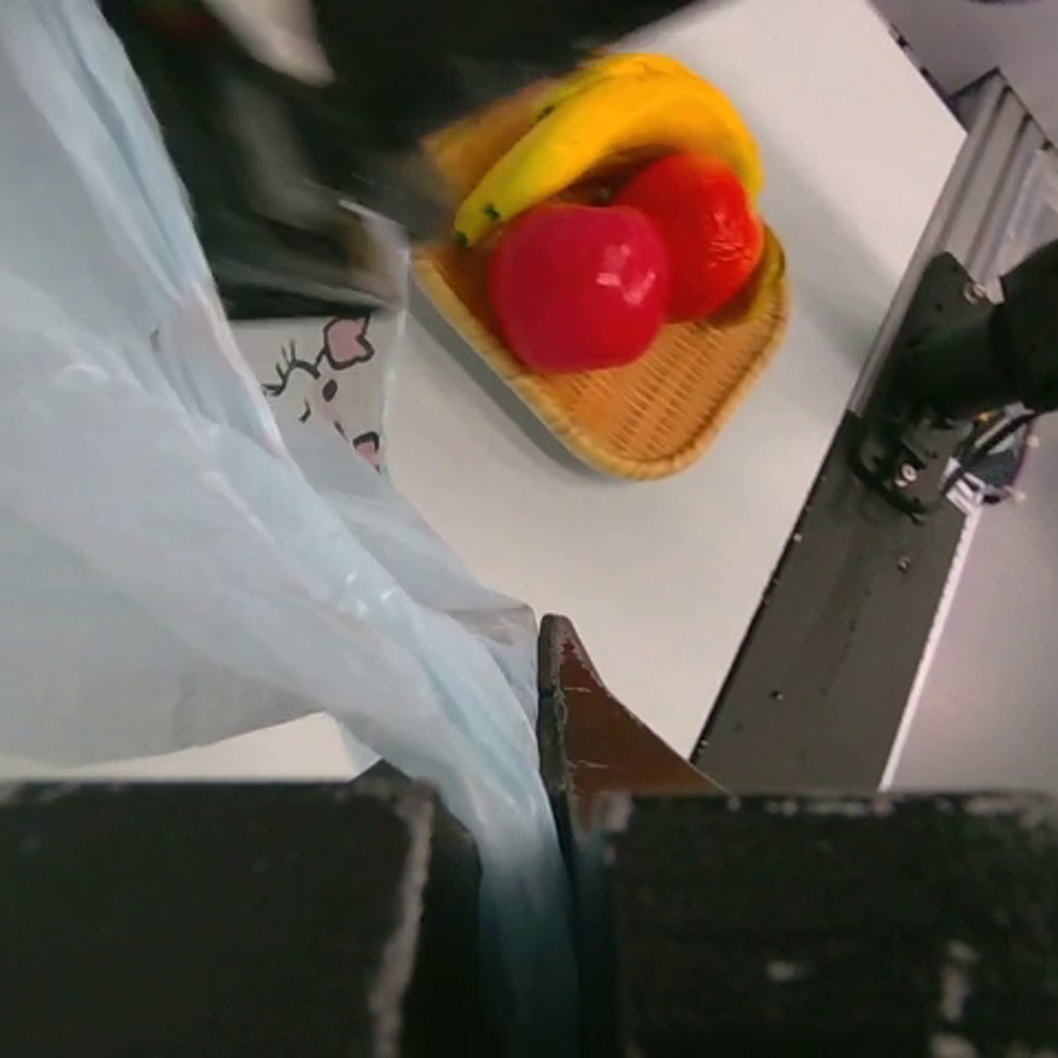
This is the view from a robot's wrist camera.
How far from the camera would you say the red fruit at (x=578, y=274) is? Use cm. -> 35 centimetres
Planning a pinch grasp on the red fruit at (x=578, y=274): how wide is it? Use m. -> 0.07 metres
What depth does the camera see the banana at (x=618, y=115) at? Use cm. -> 37 centimetres
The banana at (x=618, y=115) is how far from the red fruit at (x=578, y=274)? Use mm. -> 80 millimetres
